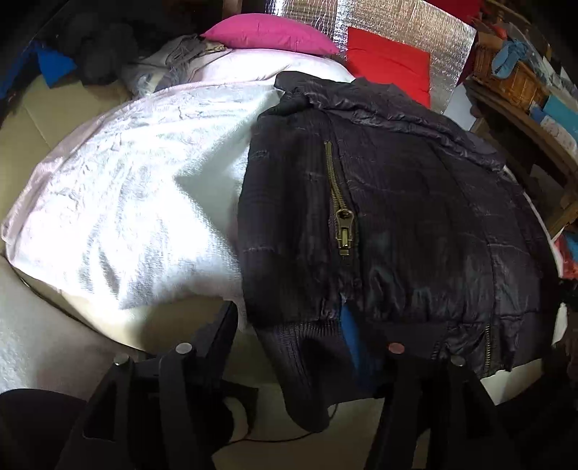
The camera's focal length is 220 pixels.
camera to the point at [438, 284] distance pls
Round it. 5 inches from the camera.
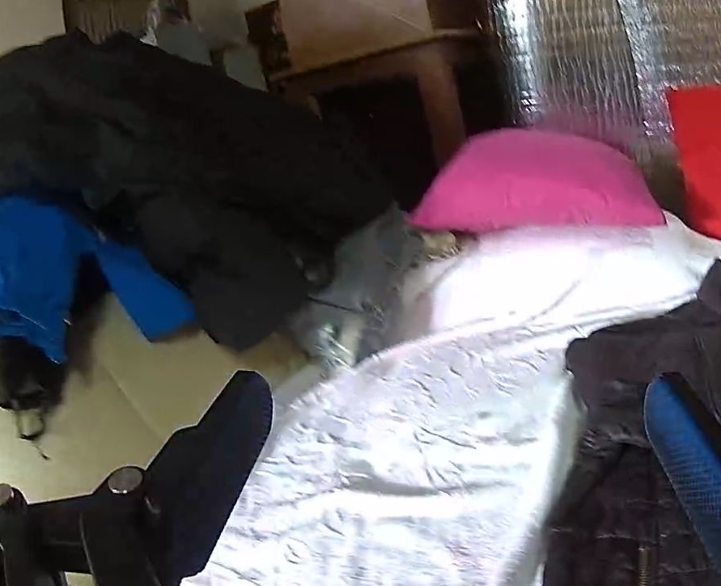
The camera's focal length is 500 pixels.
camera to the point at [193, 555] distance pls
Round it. 3 inches from the camera.
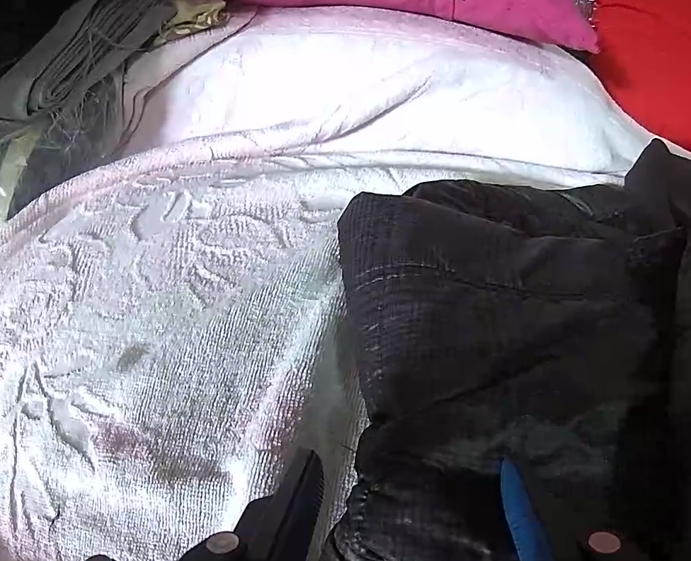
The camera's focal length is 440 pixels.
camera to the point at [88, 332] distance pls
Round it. 8 inches from the camera.
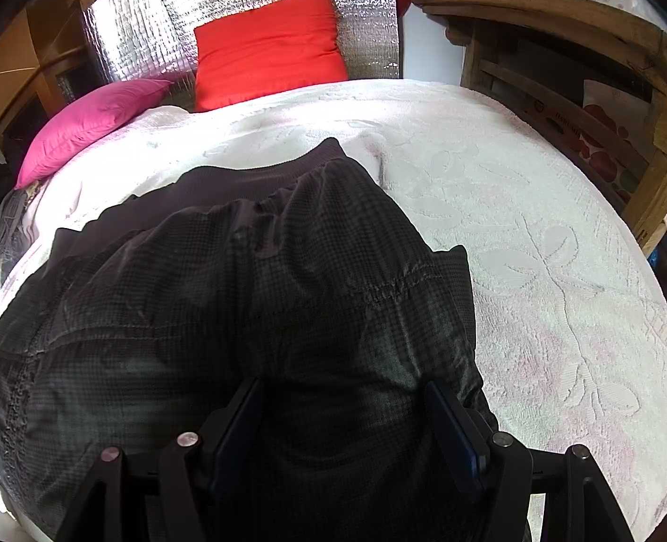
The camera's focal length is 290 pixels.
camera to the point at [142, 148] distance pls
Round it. 18 inches from the camera.
